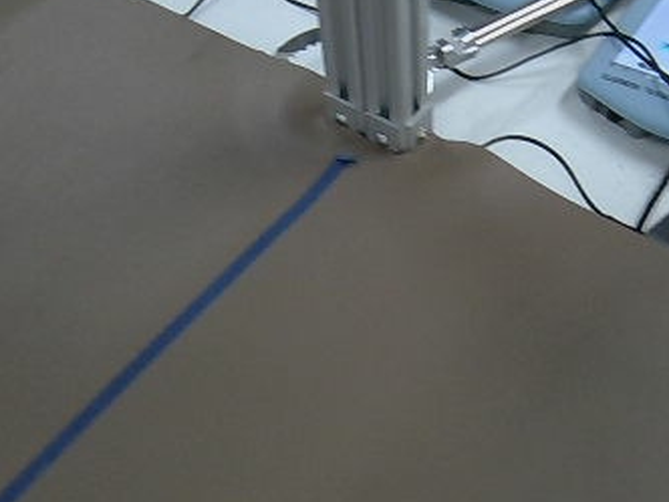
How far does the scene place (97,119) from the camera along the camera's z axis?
2.135ft

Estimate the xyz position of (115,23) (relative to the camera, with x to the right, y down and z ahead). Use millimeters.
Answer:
(-164, -170, 718)

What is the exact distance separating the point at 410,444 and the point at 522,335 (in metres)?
0.09

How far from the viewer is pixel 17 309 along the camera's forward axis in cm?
55.0

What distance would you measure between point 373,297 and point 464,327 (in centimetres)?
5.5

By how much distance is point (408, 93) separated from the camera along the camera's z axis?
1.857 feet

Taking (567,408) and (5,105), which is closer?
(567,408)

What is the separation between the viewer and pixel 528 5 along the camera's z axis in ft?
2.55

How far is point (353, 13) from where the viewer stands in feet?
1.78

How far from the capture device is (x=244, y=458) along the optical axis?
0.47m

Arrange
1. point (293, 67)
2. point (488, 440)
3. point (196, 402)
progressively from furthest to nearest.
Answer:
point (293, 67) → point (196, 402) → point (488, 440)

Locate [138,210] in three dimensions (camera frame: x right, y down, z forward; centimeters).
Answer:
(-12.3, -2.5, 59.3)

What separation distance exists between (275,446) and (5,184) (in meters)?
0.27

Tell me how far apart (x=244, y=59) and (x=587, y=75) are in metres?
0.27

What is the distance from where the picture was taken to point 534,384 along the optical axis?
486 mm

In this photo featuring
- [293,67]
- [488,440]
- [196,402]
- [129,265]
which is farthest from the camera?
[293,67]

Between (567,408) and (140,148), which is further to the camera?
(140,148)

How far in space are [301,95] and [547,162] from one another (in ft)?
0.68

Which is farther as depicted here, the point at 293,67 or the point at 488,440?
the point at 293,67

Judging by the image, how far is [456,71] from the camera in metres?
0.80

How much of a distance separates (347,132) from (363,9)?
0.332 feet

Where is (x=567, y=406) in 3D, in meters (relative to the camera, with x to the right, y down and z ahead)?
(0.121, 0.080, 0.476)

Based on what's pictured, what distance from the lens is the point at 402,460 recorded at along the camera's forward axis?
46.4cm
